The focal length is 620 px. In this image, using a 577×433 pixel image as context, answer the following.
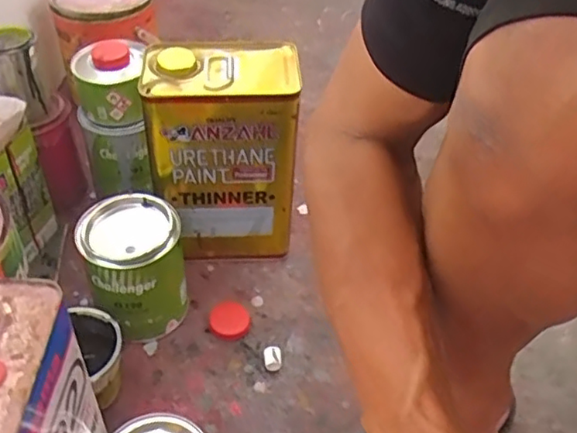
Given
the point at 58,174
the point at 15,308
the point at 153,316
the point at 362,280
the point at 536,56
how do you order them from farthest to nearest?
the point at 58,174 > the point at 153,316 > the point at 15,308 > the point at 362,280 > the point at 536,56

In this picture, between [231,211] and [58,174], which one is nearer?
[231,211]

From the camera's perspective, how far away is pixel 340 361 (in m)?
0.688

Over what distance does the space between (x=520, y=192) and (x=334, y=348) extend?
0.461m

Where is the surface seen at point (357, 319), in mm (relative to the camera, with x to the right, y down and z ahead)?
(39, 59, 357)

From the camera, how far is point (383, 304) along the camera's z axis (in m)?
0.353

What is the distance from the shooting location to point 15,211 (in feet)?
2.289

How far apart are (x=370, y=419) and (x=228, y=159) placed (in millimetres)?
394

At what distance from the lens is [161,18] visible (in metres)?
1.248

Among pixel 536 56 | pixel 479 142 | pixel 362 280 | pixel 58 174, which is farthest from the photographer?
pixel 58 174

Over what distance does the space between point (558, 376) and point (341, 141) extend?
1.519ft

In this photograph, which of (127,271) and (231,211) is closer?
(127,271)

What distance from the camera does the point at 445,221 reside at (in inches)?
13.46

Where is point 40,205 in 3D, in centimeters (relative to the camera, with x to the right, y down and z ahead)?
(-30.7, -1.3, 75.0)

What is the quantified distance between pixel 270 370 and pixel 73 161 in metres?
0.428

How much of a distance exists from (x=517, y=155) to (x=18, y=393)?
313 millimetres

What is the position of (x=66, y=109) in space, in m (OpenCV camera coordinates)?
(-0.287, -0.138, 0.786)

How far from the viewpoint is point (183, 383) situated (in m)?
0.659

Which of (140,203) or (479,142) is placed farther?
(140,203)

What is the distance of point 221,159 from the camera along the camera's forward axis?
0.677m

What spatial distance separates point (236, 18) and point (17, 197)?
729 mm

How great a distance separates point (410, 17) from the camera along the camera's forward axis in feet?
1.147

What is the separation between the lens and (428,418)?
0.319 m
